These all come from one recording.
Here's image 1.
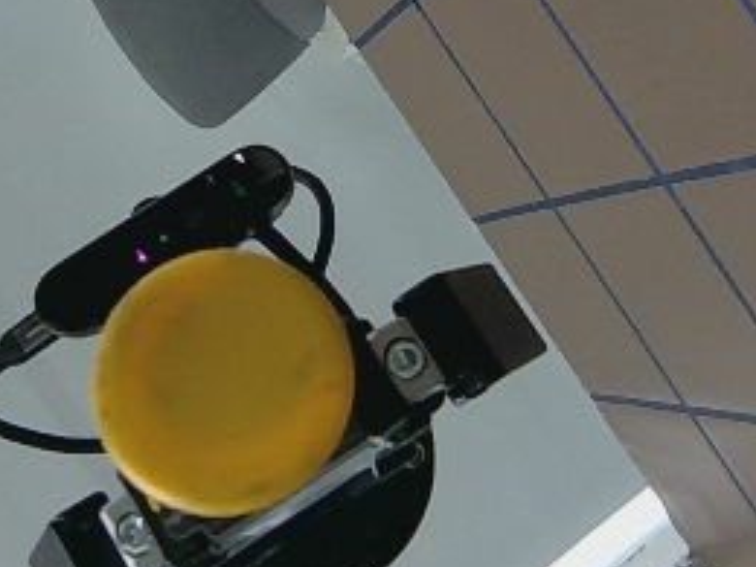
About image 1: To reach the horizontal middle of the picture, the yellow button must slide right.
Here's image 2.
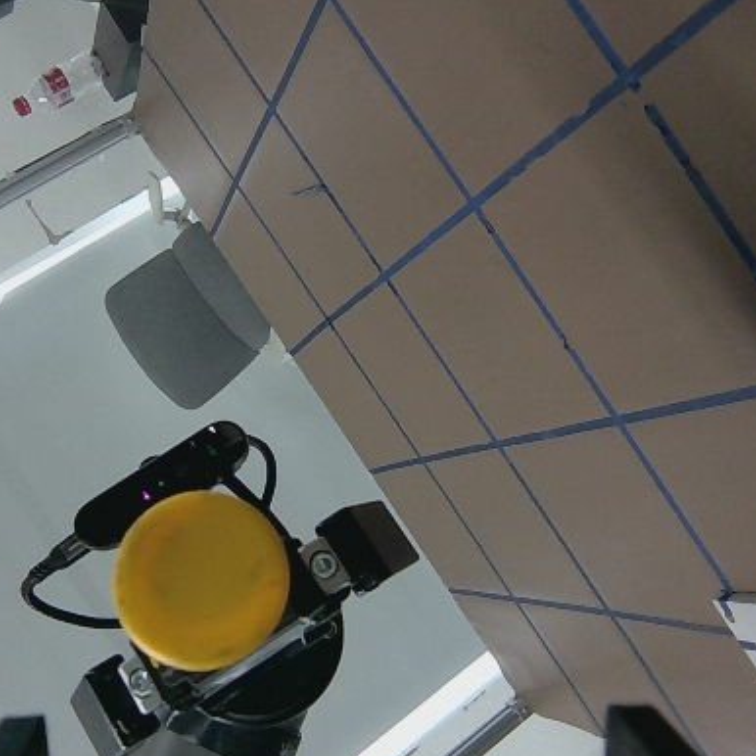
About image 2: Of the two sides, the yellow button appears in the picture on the left.
